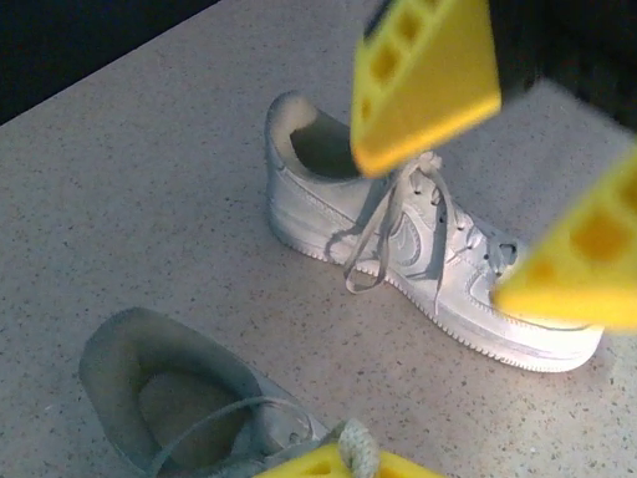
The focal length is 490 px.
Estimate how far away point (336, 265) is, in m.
0.40
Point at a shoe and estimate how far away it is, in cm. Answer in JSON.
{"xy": [249, 423], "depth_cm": 23.1}
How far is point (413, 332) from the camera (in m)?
0.37
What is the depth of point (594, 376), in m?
0.35
